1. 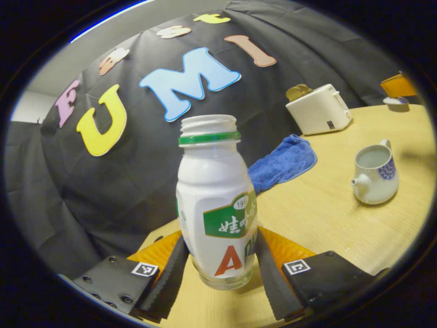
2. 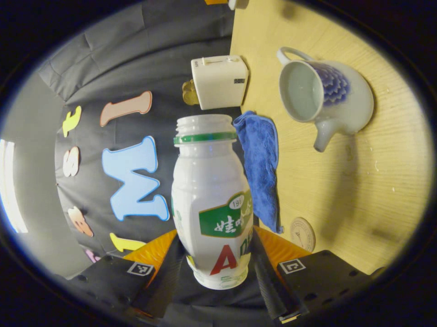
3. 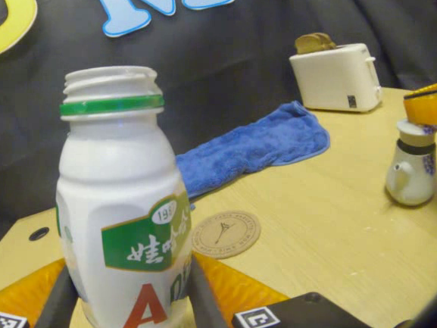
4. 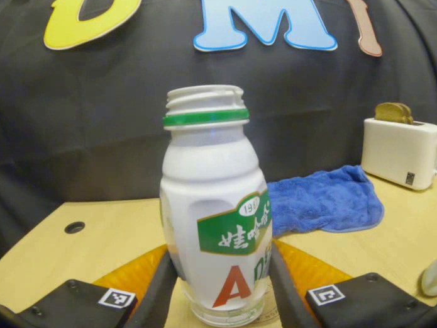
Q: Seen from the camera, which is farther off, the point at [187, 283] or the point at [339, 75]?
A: the point at [339, 75]
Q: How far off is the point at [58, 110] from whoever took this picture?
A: approx. 13.6 in
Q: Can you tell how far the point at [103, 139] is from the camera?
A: approx. 14.9 in
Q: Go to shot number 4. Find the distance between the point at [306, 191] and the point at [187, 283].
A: approx. 11.2 in
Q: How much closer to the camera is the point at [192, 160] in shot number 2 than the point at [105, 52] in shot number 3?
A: 13.4 in
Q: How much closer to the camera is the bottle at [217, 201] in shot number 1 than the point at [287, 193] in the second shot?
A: 7.4 in
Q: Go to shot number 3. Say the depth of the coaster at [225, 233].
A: approx. 10.3 in
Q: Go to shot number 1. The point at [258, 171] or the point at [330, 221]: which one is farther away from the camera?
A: the point at [258, 171]
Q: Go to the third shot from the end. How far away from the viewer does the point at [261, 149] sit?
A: approx. 12.8 in
